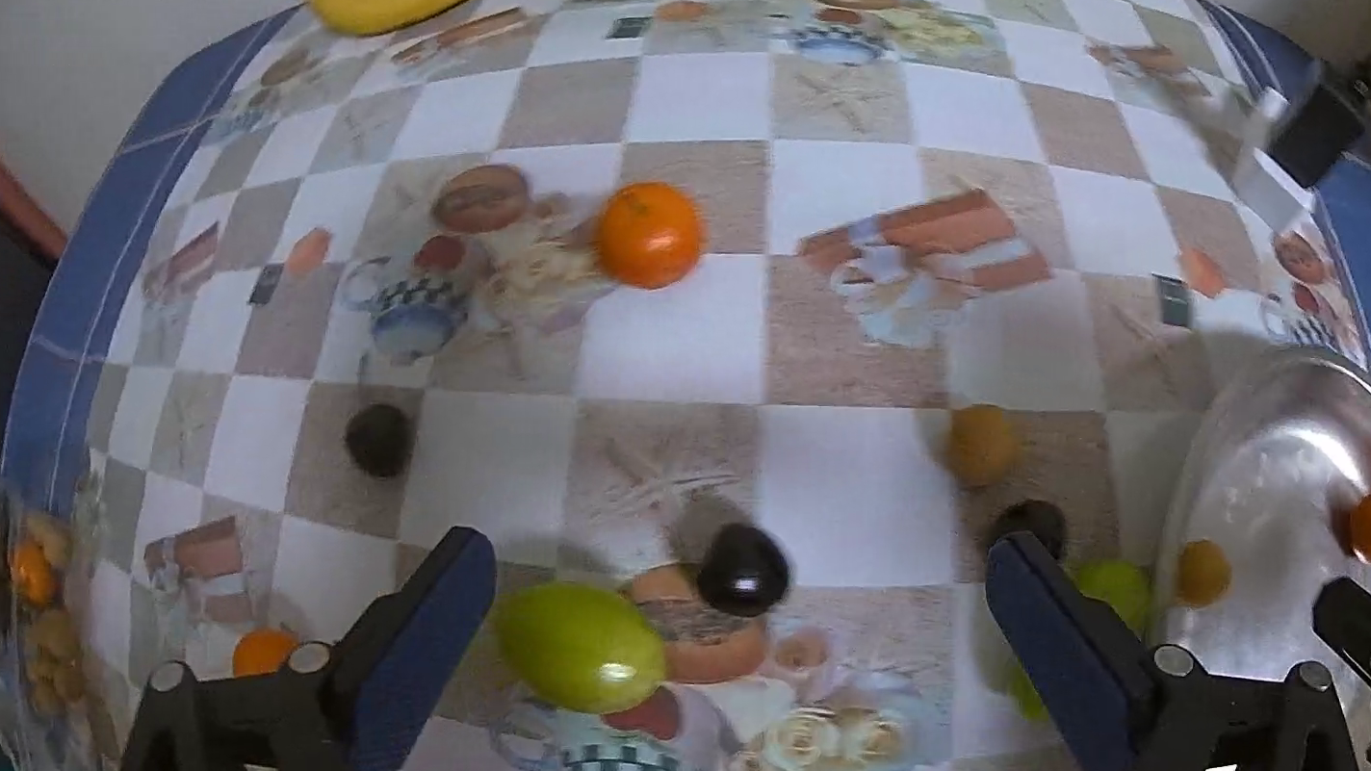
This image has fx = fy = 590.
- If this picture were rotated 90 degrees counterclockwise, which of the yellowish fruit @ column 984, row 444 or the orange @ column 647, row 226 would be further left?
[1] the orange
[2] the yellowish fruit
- 1
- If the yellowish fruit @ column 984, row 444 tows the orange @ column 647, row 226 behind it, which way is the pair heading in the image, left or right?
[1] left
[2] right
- 2
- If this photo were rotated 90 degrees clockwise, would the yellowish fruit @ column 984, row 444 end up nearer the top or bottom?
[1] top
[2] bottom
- 2
